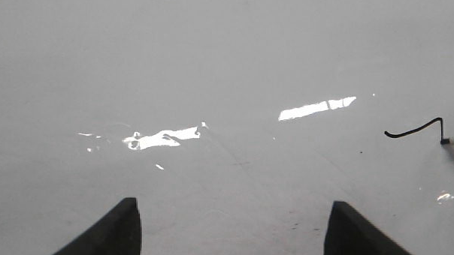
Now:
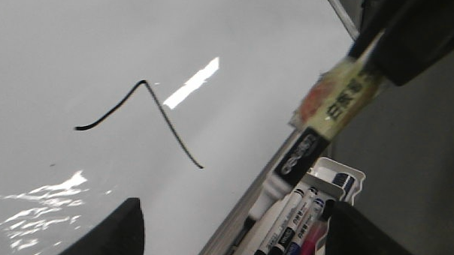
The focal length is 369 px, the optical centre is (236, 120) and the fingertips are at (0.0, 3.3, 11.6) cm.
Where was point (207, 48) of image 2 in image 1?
out of view
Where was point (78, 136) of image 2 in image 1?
[384, 139]
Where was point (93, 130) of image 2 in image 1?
[395, 140]
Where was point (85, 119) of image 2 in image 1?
[393, 129]
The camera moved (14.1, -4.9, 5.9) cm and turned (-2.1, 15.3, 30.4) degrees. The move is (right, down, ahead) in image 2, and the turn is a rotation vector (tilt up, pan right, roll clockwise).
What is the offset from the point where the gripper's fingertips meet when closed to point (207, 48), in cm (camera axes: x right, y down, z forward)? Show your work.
Match in image 1: out of view, so can't triangulate
Estimated depth ≈ 35.3 cm
Right of the camera = (x - centre x) · depth / focal length = (207 - 236) · 35.3 / 369 = -2.8 cm
Down from the camera = (y - centre y) · depth / focal length = (48 - 120) · 35.3 / 369 = -6.9 cm
Offset = (right, down, depth) - fingertips = (-2.8, -6.9, 35.3) - (0.0, 3.3, 11.6) = (-2.8, -10.2, 23.7) cm
Would closing now pinch that exact spot? no
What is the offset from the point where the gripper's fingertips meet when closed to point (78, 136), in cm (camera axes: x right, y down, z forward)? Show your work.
Match in image 1: (384, 139)
Lens distortion: small
With the camera's turn undone = (384, 139) rotated by (2.1, -15.3, -30.4) degrees = (270, 77)
Disparity in x = 270 - 78 = 192 px
Pixels from centre = 270 - 236 = 34 px
Depth = (focal length · move right - pixels from centre · move ahead) / disparity = (369 · 14.1 - 34 · 5.9) / 192 = (5202.9 - 200.6) / 192 = 5002.3 / 192 = 26.1 cm
Right of the camera = (x - centre x) · depth / focal length = (78 - 236) · 26.1 / 369 = -11.2 cm
Down from the camera = (y - centre y) · depth / focal length = (136 - 120) · 26.1 / 369 = 1.1 cm
Offset = (right, down, depth) - fingertips = (-11.2, 1.1, 26.1) - (0.0, 3.3, 11.6) = (-11.2, -2.2, 14.5) cm
Would closing now pinch that exact spot? no
